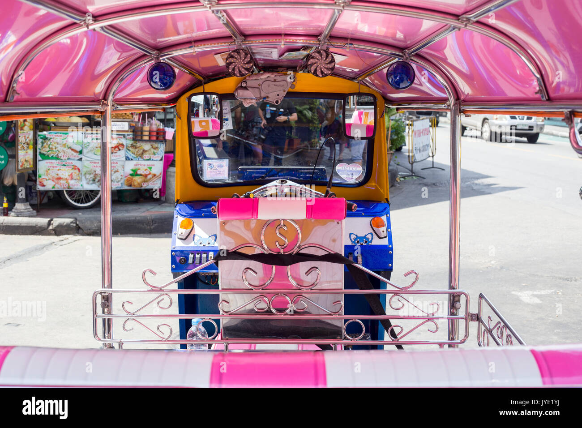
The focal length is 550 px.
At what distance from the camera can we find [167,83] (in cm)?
362

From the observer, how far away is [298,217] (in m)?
2.91

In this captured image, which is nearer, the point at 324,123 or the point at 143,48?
the point at 143,48

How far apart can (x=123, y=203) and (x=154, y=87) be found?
7.66m

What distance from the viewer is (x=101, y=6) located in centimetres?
231

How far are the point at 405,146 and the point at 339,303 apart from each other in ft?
65.6

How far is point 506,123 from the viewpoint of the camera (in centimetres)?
2133

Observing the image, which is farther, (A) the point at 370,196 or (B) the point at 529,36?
(A) the point at 370,196

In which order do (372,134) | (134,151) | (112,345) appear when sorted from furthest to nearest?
(134,151)
(372,134)
(112,345)

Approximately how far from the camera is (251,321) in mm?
3195

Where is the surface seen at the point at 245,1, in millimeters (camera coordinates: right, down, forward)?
(-187, -865, 2225)

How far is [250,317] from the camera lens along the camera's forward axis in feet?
9.39

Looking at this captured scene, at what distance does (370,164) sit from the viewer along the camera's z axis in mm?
4641

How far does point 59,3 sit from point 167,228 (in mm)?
7677

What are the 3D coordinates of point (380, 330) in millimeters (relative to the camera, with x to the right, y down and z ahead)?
(663, 861, 4035)

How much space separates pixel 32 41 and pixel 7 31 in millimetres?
168

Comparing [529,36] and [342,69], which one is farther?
[342,69]

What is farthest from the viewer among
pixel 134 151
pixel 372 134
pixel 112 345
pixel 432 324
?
pixel 134 151

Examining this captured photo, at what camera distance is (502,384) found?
6.04 feet

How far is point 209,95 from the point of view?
4.48m

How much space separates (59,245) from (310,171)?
5699 millimetres

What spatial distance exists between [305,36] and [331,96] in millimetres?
1471

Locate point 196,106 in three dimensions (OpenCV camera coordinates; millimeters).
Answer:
(-784, -891, 4523)
